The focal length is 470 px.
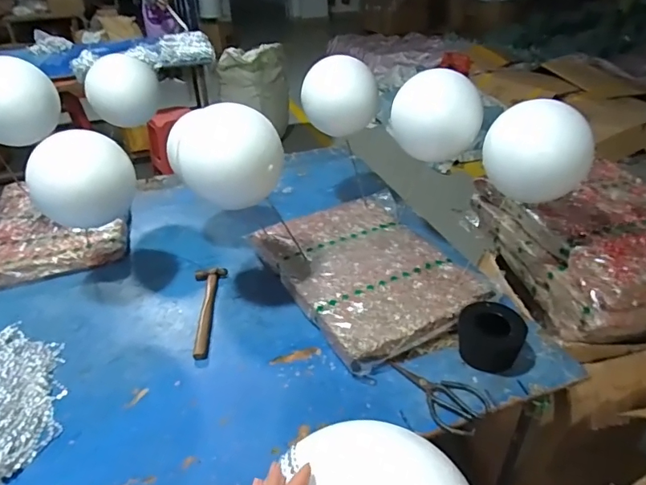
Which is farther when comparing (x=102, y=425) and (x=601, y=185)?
(x=601, y=185)

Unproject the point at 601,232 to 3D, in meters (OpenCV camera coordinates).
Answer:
(0.600, -0.022, 1.009)

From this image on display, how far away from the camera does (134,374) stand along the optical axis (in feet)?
2.965

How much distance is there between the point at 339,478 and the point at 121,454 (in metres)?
0.552

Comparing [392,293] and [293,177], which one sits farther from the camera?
[293,177]

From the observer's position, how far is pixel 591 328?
91.0cm

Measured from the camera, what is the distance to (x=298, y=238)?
1.185 metres

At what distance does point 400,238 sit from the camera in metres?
1.160

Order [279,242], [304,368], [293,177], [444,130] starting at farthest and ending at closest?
[293,177]
[279,242]
[444,130]
[304,368]

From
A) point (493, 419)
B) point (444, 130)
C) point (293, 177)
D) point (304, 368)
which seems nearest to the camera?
point (304, 368)

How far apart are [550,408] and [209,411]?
808 millimetres

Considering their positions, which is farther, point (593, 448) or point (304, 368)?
point (593, 448)

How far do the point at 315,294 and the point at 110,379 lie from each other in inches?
16.87

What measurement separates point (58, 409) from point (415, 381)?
637 millimetres

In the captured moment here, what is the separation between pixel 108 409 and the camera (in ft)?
2.739

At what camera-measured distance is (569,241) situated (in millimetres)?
1001

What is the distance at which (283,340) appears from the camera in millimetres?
947

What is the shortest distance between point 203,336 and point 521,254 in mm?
749

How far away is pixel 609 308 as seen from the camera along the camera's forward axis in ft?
2.851

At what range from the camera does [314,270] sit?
1061mm

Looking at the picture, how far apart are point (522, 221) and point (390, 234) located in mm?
319

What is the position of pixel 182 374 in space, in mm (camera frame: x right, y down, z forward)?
(-268, 252, 894)

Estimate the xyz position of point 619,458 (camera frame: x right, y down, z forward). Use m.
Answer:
(0.813, 0.592, 1.283)
